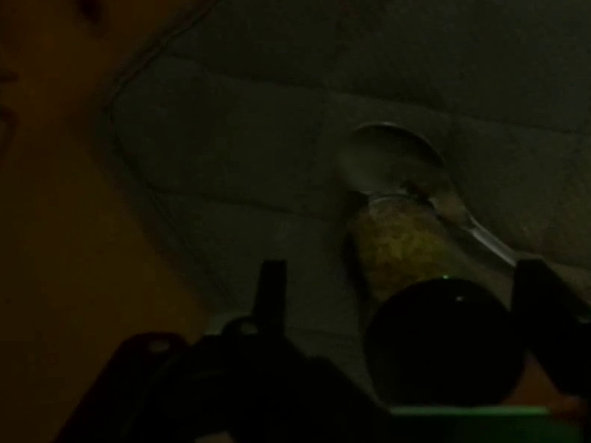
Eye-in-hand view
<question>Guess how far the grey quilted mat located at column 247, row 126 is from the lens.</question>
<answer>24.3 centimeters</answer>
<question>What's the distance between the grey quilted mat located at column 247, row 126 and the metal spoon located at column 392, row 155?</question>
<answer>6.5 centimeters</answer>
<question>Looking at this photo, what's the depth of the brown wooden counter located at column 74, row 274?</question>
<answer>26.8 centimeters</answer>
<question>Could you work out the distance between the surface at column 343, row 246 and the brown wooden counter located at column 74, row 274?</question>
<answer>13.1 centimeters</answer>
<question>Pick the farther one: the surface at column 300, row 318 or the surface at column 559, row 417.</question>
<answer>the surface at column 300, row 318</answer>
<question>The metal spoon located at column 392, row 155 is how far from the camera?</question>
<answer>23.6 centimeters</answer>
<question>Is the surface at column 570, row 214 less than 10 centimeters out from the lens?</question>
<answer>no</answer>
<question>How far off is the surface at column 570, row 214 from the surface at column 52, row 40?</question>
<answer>24.0 centimeters</answer>
